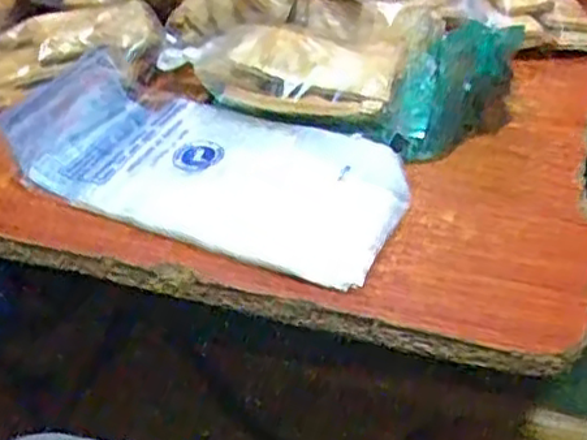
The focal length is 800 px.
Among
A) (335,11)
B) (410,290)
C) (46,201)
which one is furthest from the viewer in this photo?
(335,11)

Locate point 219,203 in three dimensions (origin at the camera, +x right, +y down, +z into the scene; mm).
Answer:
(-38, -8, 415)

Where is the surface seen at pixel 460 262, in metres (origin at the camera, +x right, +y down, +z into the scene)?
(0.083, 0.021, 0.395)

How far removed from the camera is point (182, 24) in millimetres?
521

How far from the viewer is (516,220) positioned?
0.422m

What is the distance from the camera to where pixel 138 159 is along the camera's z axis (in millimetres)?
448

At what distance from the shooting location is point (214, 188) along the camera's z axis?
1.383 ft

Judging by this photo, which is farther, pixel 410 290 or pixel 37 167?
pixel 37 167

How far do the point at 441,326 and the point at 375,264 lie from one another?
0.157 ft

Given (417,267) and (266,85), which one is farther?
(266,85)

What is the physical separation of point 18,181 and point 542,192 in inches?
11.34

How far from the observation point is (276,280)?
38.6cm

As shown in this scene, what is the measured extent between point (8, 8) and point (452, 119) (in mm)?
296

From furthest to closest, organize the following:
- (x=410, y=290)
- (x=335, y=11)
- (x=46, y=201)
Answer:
(x=335, y=11) → (x=46, y=201) → (x=410, y=290)

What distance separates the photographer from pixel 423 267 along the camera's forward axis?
0.394 meters

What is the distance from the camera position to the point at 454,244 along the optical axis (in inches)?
16.13

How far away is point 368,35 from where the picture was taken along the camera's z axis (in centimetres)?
50.7

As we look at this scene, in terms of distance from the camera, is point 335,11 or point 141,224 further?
point 335,11

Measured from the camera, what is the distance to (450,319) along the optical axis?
0.368 meters

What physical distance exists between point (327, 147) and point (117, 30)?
17.1 centimetres

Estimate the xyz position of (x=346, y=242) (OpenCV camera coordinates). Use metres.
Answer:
(0.026, 0.011, 0.394)

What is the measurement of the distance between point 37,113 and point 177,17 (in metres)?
0.119

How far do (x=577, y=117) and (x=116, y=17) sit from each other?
30.2 centimetres
